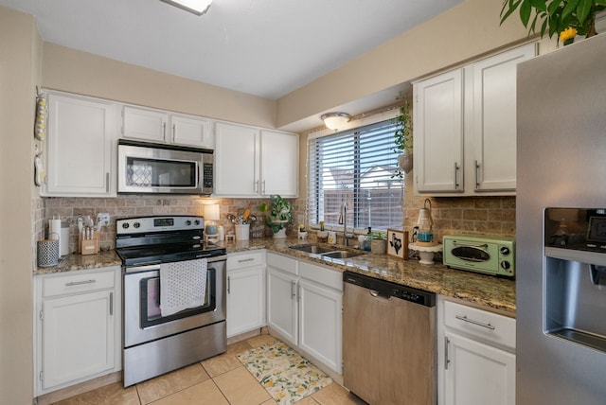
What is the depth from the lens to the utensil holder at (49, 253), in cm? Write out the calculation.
Opposite edges: (47, 239), (47, 267)
True size across the view ≈ 18.8 cm
Size in the image = 267 - 239 = 28 px
Focal length ≈ 290 px
Distance = focal length × true size / size in the image = 290 × 18.8 / 28 = 194.7 cm
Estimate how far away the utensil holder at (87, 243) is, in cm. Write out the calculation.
Opposite edges: (93, 231), (93, 254)
True size across the view ≈ 18.8 cm
Size in the image = 254 - 231 = 23 px
Distance = focal length × true size / size in the image = 290 × 18.8 / 23 = 237.0 cm
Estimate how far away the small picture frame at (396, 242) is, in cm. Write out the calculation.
Opposite edges: (400, 230), (400, 258)
True size across the view ≈ 21.9 cm
Size in the image = 258 - 230 = 28 px
Distance = focal length × true size / size in the image = 290 × 21.9 / 28 = 226.8 cm
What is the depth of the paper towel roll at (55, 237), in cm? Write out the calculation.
Opposite edges: (59, 218), (59, 256)
True size across the view ≈ 28.0 cm
Size in the image = 256 - 218 = 38 px
Distance = focal length × true size / size in the image = 290 × 28.0 / 38 = 213.7 cm
